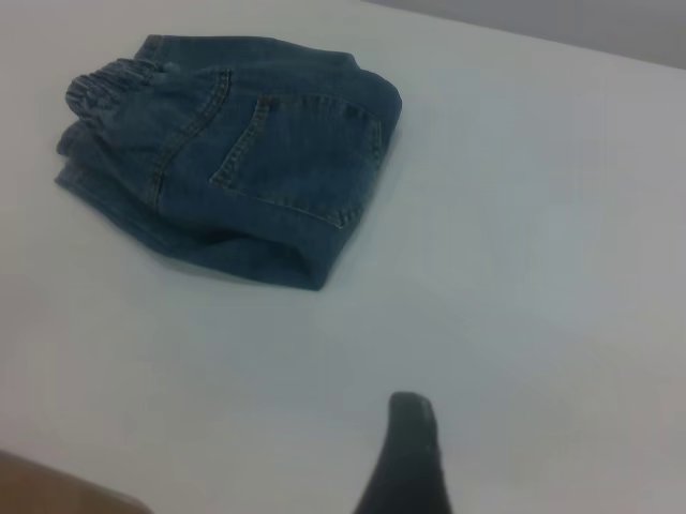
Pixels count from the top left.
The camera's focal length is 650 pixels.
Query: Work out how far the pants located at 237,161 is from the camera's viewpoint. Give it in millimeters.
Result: About 507 mm
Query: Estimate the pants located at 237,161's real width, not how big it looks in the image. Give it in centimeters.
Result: About 24.7 cm
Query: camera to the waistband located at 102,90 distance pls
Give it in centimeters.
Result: About 50.9 cm
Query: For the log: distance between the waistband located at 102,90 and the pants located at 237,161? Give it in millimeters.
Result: About 118 mm
